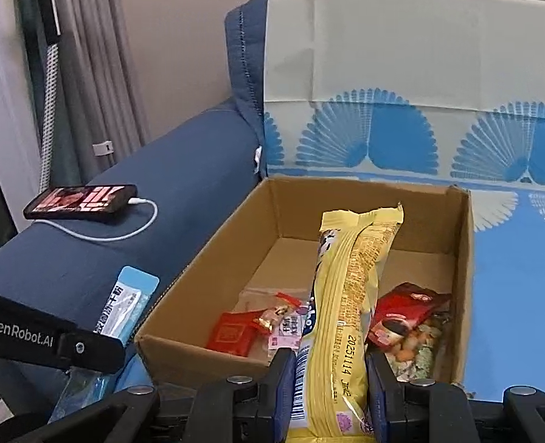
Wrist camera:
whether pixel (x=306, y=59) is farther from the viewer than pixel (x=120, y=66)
No
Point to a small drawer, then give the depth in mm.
No small drawer in view
